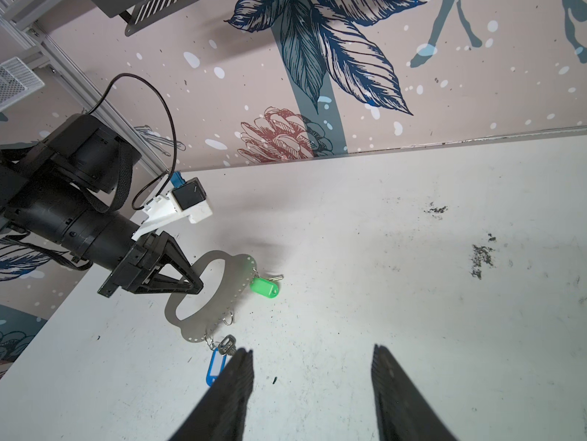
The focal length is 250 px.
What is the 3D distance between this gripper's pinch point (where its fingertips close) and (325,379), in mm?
244

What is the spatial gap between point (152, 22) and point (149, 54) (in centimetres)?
25.8

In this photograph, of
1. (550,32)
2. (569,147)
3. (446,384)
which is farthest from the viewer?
(569,147)

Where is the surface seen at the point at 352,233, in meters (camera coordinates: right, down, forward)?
(0.100, 0.021, 0.406)

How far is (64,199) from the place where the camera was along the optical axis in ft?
0.909

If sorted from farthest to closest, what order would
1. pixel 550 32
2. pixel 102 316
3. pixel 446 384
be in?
pixel 102 316 → pixel 550 32 → pixel 446 384

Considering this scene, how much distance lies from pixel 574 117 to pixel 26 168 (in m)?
0.723

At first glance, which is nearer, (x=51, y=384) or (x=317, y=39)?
(x=317, y=39)

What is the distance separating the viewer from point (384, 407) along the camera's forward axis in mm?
79

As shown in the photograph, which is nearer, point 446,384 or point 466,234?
point 446,384

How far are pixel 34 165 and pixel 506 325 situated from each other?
503 millimetres

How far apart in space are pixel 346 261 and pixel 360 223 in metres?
0.069

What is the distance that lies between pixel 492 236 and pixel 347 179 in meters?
0.256

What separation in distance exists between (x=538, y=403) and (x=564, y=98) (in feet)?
1.366

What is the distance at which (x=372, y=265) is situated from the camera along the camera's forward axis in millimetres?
359

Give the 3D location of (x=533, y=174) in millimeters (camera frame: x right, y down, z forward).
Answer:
(359, -64, 339)

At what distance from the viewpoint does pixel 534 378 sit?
0.734 feet

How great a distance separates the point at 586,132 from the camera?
0.344m

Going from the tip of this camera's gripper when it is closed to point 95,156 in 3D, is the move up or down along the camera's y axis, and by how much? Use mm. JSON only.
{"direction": "up", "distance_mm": 113}

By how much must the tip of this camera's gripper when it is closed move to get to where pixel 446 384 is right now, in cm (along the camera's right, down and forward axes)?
(15.4, 11.1, 15.4)

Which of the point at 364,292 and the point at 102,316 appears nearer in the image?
the point at 364,292

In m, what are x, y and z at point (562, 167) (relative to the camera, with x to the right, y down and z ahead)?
(0.391, -0.072, 0.328)

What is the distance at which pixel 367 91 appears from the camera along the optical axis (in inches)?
18.03

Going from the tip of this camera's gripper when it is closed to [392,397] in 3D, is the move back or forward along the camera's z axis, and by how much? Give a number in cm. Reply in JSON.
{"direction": "back", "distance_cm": 2.4}

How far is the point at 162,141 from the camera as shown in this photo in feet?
2.512

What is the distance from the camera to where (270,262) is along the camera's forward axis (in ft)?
1.437

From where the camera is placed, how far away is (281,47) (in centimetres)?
45.9
